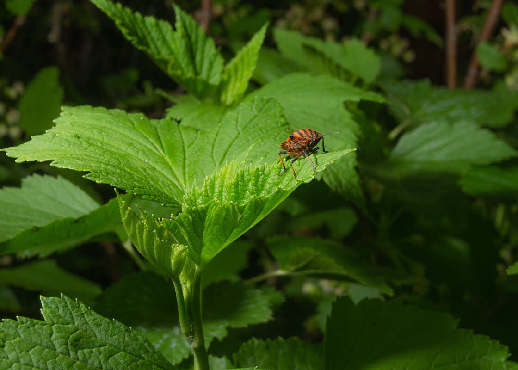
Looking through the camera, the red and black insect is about 0.146 m away.
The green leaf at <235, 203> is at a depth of 0.123 m.
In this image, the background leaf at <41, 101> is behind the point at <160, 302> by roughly 0.124 m.
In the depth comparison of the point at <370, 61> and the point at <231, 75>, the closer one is the point at <231, 75>.
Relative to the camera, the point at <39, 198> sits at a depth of 0.182 m.
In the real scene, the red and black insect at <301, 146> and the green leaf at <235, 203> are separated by 0.030 m, point to point.
